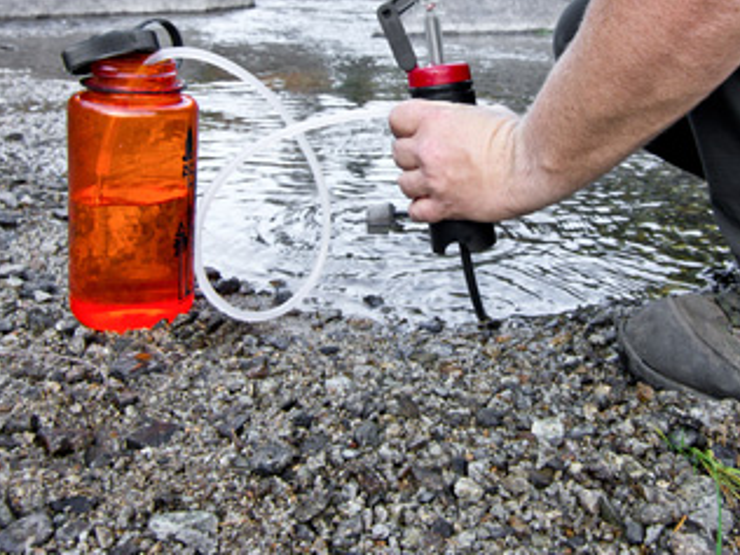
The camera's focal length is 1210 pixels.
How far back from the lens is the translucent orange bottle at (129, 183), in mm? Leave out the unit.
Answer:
859
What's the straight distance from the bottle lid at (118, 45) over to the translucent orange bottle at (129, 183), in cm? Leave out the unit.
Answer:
10.5
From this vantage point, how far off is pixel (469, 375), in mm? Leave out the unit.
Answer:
830
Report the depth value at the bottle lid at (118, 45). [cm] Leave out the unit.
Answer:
80.9
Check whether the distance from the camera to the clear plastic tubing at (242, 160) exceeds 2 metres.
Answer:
Nope.
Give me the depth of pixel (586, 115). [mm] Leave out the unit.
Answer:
716
